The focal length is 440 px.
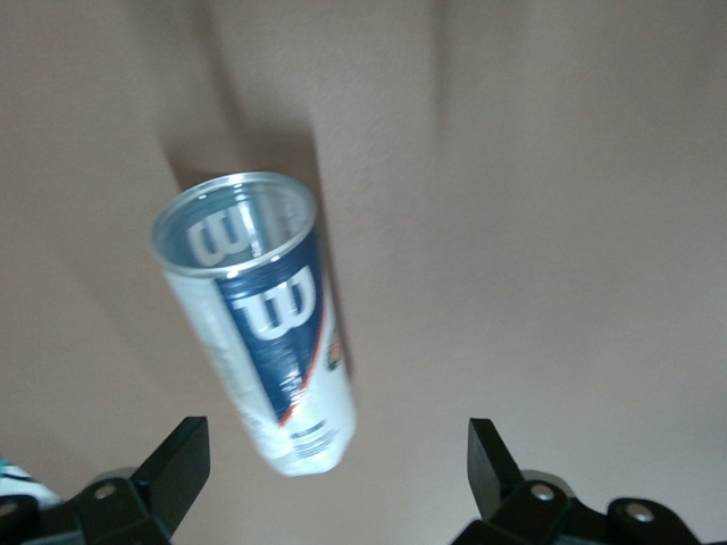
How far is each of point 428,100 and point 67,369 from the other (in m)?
0.314

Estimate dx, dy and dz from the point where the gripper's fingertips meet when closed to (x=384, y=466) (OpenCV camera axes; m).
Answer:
(0.029, 0.135, 0.293)

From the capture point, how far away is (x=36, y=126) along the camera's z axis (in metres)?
0.204

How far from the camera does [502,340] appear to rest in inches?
13.08

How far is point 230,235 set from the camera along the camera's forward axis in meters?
0.240

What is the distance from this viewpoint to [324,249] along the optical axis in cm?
26.4

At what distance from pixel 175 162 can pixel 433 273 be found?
162 millimetres

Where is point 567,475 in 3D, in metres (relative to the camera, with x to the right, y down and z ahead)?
(0.232, 0.229, 0.505)

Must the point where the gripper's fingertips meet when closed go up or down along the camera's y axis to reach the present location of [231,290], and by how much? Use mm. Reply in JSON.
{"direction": "up", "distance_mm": 57}

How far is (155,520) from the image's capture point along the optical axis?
0.288 ft

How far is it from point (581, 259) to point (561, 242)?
0.074ft

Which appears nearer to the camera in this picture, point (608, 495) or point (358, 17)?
point (358, 17)

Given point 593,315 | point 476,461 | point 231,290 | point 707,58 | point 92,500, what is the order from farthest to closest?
point 593,315, point 707,58, point 231,290, point 476,461, point 92,500

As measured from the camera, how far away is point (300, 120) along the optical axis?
0.694 ft

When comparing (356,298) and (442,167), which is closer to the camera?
(442,167)

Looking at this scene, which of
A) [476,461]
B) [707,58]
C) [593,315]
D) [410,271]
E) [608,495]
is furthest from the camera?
[608,495]

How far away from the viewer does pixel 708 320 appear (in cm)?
33.4

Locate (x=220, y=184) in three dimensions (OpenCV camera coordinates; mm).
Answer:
(-74, -47, 221)

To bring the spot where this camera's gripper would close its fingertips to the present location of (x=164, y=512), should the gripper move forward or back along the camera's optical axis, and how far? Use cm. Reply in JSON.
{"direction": "back", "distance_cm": 4.6}

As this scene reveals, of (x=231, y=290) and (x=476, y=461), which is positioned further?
(x=231, y=290)

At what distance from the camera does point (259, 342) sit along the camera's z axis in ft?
0.667

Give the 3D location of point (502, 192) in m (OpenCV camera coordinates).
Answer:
(0.076, -0.048, 0.246)

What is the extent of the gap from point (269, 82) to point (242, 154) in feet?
0.130

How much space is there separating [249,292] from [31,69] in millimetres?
136

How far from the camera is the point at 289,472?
30.2cm

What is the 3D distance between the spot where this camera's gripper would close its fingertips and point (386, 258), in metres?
0.133

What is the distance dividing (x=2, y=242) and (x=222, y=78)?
164 millimetres
